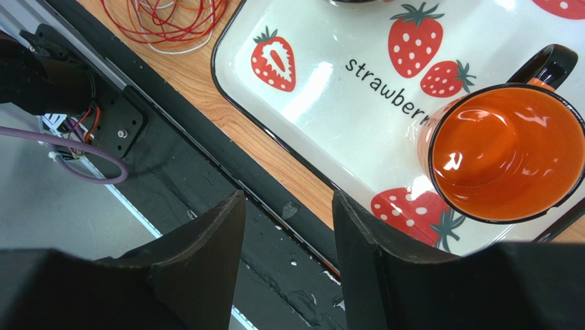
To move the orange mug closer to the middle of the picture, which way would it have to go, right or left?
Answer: left
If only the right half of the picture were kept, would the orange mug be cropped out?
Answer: no
